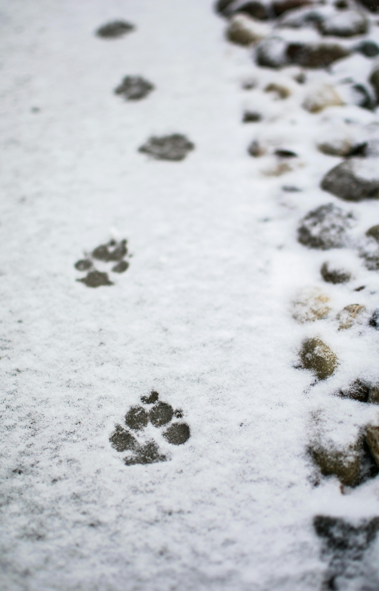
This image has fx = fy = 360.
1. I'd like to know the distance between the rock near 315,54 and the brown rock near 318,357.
Taking depth into account, the rock near 315,54 and the brown rock near 318,357 are 54.9 cm apart.
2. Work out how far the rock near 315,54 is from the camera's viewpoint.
The rock near 315,54 appears at a camera distance of 60.2 cm.
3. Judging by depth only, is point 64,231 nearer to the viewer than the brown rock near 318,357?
No
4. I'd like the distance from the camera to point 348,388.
The camera's distance to point 348,388 comes out to 29.3 cm.
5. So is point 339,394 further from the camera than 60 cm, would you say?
No
